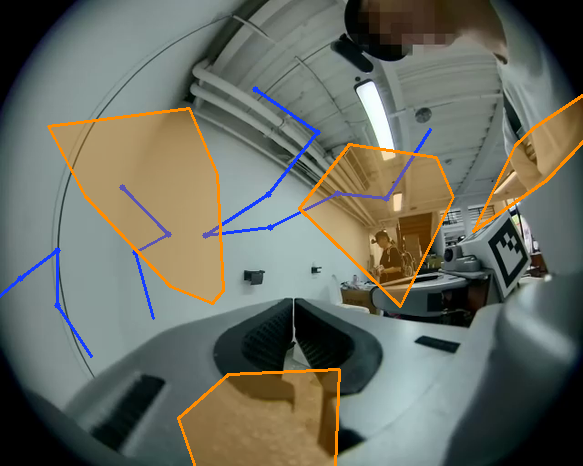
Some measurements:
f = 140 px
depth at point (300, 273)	1.82 meters
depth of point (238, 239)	1.22 meters
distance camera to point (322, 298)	2.20 meters
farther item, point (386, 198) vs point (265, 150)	Point (386, 198)
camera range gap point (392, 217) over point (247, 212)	2.84 meters
